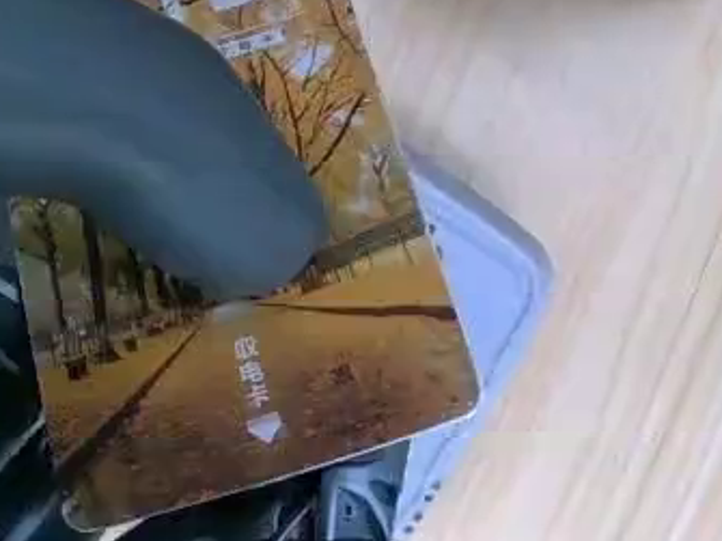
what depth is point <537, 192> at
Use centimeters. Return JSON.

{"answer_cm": 21.3}

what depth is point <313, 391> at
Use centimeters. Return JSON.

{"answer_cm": 12.1}

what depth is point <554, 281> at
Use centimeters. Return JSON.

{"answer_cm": 21.8}

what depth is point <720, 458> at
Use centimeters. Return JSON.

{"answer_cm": 24.4}

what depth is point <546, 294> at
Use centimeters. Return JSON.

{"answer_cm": 19.9}

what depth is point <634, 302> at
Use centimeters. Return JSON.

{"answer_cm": 22.7}

